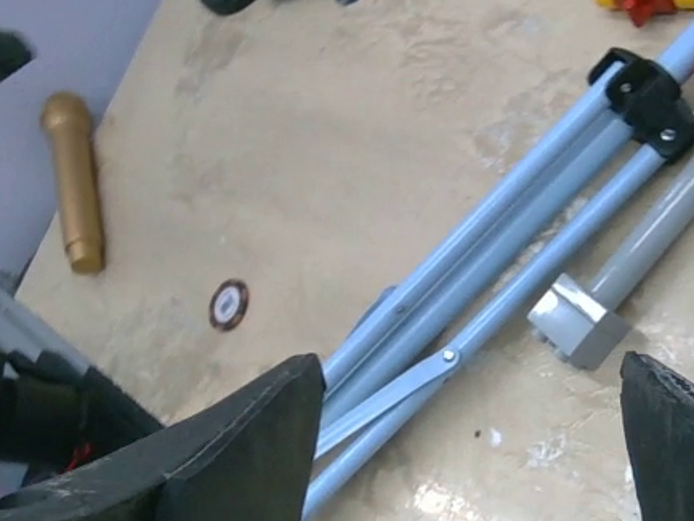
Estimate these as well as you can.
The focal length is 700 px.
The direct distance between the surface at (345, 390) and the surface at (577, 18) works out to 257 mm.
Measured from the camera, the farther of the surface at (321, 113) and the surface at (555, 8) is the surface at (321, 113).
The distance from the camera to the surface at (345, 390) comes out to 373 mm.
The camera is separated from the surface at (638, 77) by 307 mm.
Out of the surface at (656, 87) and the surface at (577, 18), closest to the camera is the surface at (656, 87).
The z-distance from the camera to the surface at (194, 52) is 696 mm.
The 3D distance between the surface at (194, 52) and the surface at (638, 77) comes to 488 mm.
